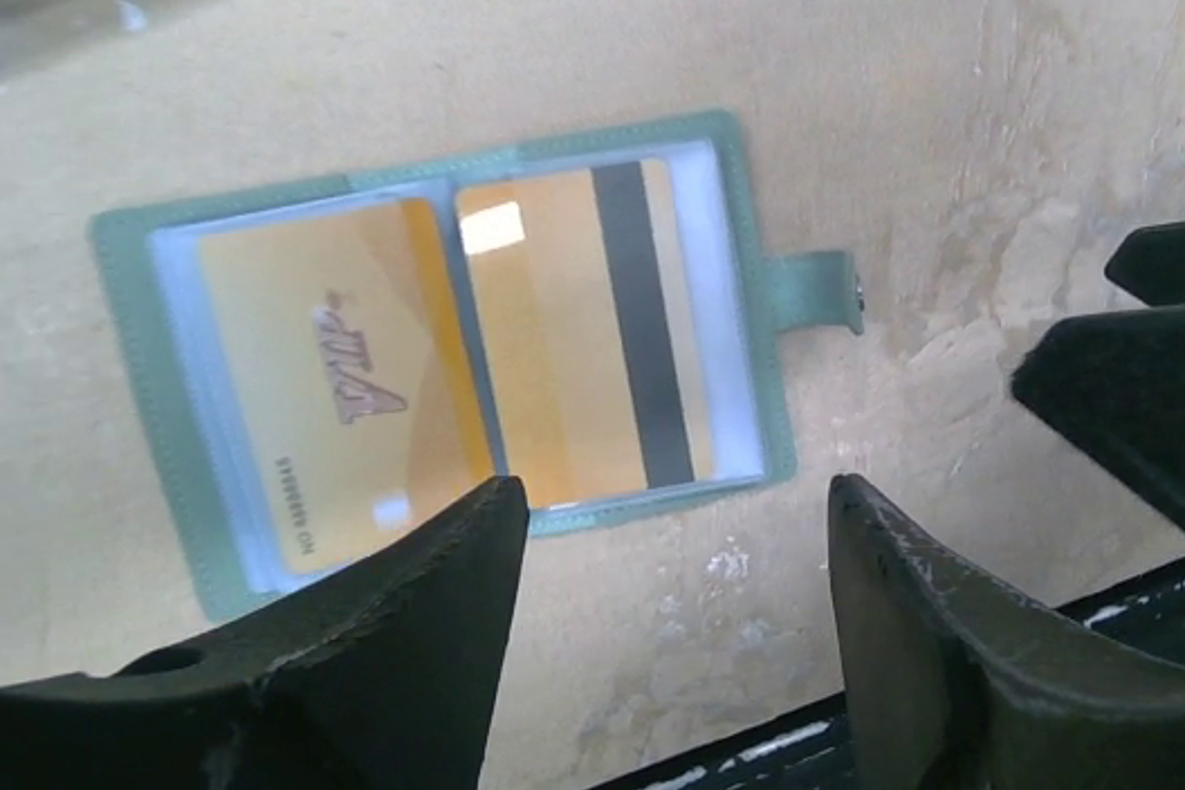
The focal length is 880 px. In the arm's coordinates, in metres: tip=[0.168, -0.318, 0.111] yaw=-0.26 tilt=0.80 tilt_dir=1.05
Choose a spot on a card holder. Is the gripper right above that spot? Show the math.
Card holder: pixel (559, 313)
Spot straight below the gripper: (604, 420)
Gap right in the picture ~ -0.011 m
Gap up in the picture ~ 0.028 m
Picture right, in the arm's axes = (cos(yaw), sin(yaw)) = (cos(-0.26), sin(-0.26)) = (0.966, -0.257)
Picture up, in the arm's axes = (-sin(yaw), cos(yaw)) = (0.257, 0.966)
Move = gap right * picture right + gap up * picture up = -0.011 * (0.966, -0.257) + 0.028 * (0.257, 0.966) = (-0.003, 0.030) m
Target = tip + move = (0.168, -0.318) + (-0.003, 0.030) = (0.165, -0.288) m
Distance to move = sqrt((-0.003)**2 + 0.030**2) = 0.030 m
Lined up (within 0.02 m)? 0.030 >= 0.02, so no
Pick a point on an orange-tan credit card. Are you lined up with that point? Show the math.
Orange-tan credit card: pixel (335, 306)
Spot straight below the gripper: (604, 420)
Gap right in the picture ~ -0.067 m
Gap up in the picture ~ 0.030 m
Picture right, in the arm's axes = (cos(yaw), sin(yaw)) = (cos(-0.26), sin(-0.26)) = (0.966, -0.257)
Picture up, in the arm's axes = (-sin(yaw), cos(yaw)) = (0.257, 0.966)
Move = gap right * picture right + gap up * picture up = -0.067 * (0.966, -0.257) + 0.030 * (0.257, 0.966) = (-0.057, 0.046) m
Target = tip + move = (0.168, -0.318) + (-0.057, 0.046) = (0.111, -0.272) m
Distance to move = sqrt((-0.057)**2 + 0.046**2) = 0.073 m
Lined up (within 0.02 m)? 0.073 >= 0.02, so no
